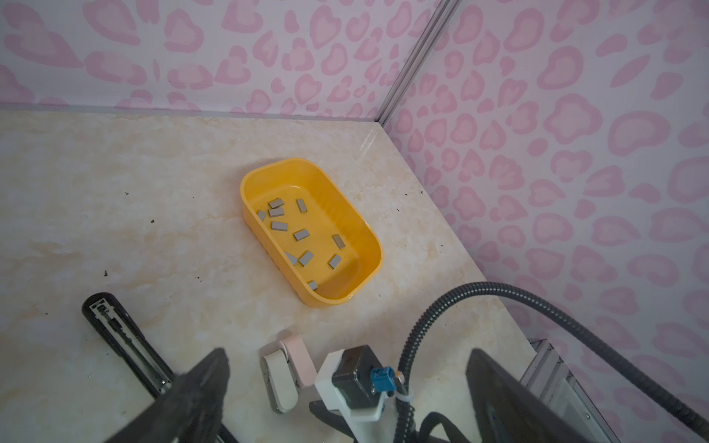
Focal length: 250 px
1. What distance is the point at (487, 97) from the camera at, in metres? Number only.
0.598
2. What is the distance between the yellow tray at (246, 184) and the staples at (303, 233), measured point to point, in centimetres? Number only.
12.4
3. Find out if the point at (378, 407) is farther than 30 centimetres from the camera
Nope
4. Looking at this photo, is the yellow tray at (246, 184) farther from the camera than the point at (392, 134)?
Nope
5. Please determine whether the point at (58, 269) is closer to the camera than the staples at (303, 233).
Yep
